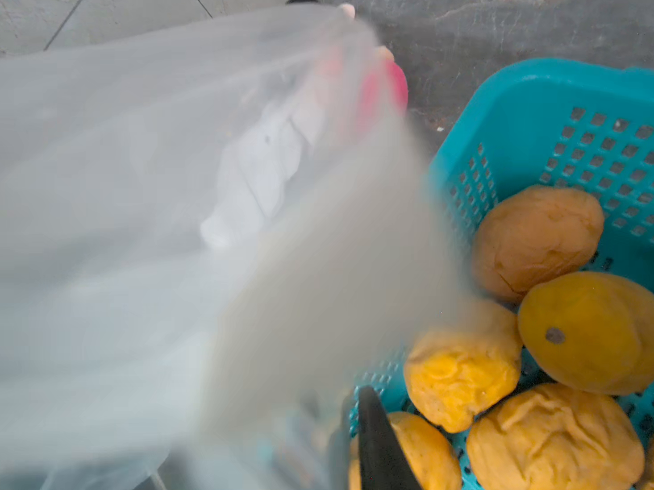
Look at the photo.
What's the distance from the claw tips to the teal basket at <623, 86> (millimeters)?
around 194 mm

